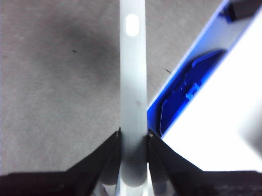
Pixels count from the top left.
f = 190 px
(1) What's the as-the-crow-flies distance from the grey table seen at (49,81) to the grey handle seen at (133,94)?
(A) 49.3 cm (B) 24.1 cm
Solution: B
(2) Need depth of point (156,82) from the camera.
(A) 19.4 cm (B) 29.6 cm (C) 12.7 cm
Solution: B
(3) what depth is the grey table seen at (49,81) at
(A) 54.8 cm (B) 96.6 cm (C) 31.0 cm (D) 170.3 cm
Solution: C
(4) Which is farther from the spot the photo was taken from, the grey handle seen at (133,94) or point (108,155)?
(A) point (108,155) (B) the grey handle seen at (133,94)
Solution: B
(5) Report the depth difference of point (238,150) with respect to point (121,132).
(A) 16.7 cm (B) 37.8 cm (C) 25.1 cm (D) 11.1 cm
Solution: A
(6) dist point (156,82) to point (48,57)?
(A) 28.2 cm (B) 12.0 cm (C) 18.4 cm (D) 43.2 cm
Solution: C
